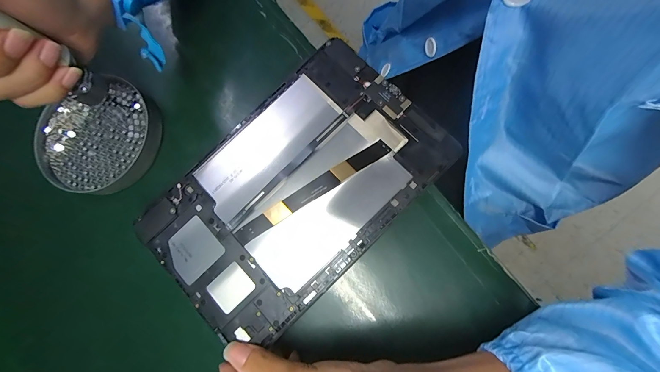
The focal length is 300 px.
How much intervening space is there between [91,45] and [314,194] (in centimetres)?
20.5

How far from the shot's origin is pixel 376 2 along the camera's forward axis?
1.26 meters

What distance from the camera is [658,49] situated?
16.4cm

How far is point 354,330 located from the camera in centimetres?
24.4

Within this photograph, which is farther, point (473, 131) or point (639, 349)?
point (473, 131)

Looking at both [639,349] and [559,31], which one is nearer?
[639,349]

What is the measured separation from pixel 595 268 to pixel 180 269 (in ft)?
4.31

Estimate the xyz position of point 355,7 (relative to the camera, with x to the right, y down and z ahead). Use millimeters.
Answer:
(106, -740, 1238)

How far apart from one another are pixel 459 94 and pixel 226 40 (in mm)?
483

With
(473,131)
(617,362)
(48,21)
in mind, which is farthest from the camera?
(473,131)

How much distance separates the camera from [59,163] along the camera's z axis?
288 mm

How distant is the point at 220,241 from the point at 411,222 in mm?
162

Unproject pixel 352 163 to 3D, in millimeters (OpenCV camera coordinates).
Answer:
(18, -18, 244)

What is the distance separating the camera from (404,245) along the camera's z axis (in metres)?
0.26

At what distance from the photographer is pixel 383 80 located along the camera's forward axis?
25.2cm

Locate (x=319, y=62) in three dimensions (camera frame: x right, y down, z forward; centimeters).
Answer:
(-0.9, -10.8, 26.0)

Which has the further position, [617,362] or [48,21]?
[48,21]

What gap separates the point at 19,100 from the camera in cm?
19.4

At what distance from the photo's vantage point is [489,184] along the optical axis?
375 mm

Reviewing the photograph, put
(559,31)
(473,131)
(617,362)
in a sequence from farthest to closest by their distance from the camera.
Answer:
1. (473,131)
2. (559,31)
3. (617,362)

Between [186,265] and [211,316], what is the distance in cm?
4.5

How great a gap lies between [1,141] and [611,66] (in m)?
0.70

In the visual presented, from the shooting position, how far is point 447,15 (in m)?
0.29
